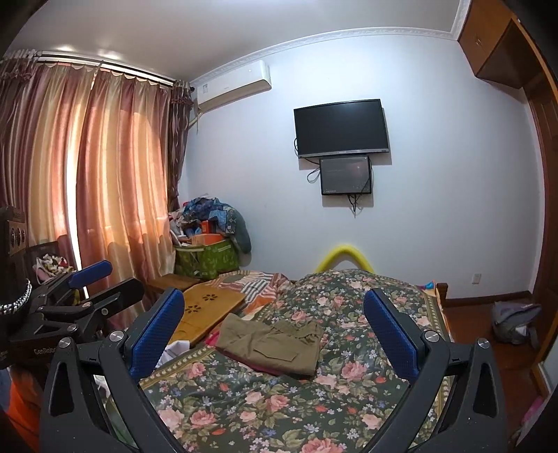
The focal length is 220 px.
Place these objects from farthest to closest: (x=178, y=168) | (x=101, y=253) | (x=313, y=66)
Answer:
(x=178, y=168)
(x=313, y=66)
(x=101, y=253)

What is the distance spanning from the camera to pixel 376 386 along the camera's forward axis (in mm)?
358

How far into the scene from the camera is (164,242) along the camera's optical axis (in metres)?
1.806

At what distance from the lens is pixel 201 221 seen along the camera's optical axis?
1.879m

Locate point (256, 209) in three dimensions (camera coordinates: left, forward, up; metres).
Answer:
(0.150, 1.959, 0.198)

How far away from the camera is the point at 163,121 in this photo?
1872mm

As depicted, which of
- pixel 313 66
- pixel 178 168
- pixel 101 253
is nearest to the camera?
pixel 101 253

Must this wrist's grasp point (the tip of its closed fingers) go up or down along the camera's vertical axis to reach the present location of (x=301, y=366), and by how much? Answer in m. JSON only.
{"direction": "down", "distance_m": 0.286}

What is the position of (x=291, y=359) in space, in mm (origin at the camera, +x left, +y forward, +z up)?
(-45, 460, -317)

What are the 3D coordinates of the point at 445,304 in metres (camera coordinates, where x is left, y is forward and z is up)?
(-1.487, 1.327, -0.633)

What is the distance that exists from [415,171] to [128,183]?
235.1cm

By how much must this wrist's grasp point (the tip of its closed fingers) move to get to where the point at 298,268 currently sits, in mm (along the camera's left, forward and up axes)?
(-224, 1749, -293)

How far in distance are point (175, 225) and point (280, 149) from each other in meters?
1.219

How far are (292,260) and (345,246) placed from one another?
1.628 feet

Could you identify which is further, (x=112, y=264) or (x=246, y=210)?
(x=246, y=210)

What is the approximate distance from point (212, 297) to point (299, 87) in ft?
5.835

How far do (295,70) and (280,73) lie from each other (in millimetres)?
149

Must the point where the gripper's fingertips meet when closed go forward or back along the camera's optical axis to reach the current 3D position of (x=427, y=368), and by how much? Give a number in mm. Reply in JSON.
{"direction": "back", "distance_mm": 79}

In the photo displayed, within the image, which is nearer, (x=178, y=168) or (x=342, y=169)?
(x=342, y=169)

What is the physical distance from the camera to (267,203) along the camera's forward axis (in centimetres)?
190.4

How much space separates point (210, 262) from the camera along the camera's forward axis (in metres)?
1.723

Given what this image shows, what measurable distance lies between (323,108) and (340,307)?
1471 millimetres

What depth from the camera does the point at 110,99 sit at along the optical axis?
123.5 centimetres

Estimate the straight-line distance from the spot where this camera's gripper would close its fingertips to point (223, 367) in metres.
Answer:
0.471

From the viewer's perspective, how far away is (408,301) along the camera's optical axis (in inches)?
25.37

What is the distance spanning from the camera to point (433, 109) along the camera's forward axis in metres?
1.149
